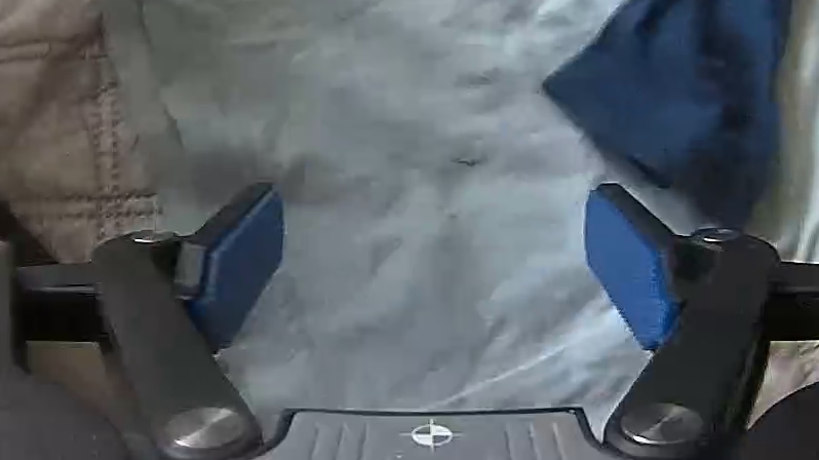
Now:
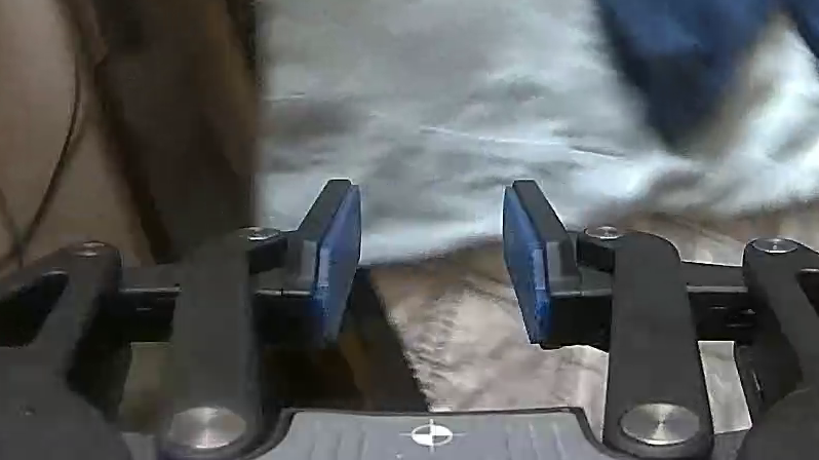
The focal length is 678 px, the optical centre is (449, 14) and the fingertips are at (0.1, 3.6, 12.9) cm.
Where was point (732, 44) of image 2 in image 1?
[762, 79]
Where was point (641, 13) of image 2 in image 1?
[638, 111]
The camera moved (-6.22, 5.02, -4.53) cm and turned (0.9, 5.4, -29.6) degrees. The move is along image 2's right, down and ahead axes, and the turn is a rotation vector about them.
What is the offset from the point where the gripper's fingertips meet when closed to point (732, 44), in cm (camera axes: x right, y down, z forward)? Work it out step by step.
Same point in image 1: (762, 79)
Lens distortion: significant, but it mostly cancels in the depth
With the camera's turn undone = (762, 79) rotated by (-0.9, -5.4, 29.6) degrees = (619, 213)
Parallax in y = 213 − 44 = 169 px
Pixels from centre = 213 − 14 = 199 px
Depth = (focal length × move down − pixels from centre × move ahead) / parallax = (678 × 5.02 − 199 × (-4.53)) / 169 = (3403.56 − (-901.47)) / 169 = 4305.03 / 169 = 25.5 cm
Right of the camera ≈ 11.3 cm
Down from the camera ≈ 1.2 cm
Offset = (right, down, depth) − fingertips = (11.3, 1.2, 25.5) − (0.1, 3.6, 12.9) = (11.2, -2.4, 12.6) cm
Would closing now pinch that exact spot? no
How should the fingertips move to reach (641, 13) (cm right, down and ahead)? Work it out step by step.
Same point in image 1: (638, 111)
Lens distortion: small
With the camera's turn undone = (638, 111) rotated by (-0.9, -5.4, 29.6) degrees = (500, 183)
Parallax in y = 183 − 13 = 170 px
Pixels from centre = 183 − 14 = 169 px
Depth = (focal length × move down − pixels from centre × move ahead) / parallax = (678 × 5.02 − 169 × (-4.53)) / 170 = (3403.56 − (-765.57)) / 170 = 4169.13 / 170 = 24.5 cm
Right of the camera ≈ 7.1 cm
Down from the camera ≈ 0.0 cm
Offset = (right, down, depth) − fingertips = (7.1, 0.0, 24.5) − (0.1, 3.6, 12.9) = (7.0, -3.6, 11.6) cm
Would closing now pinch that exact spot? no
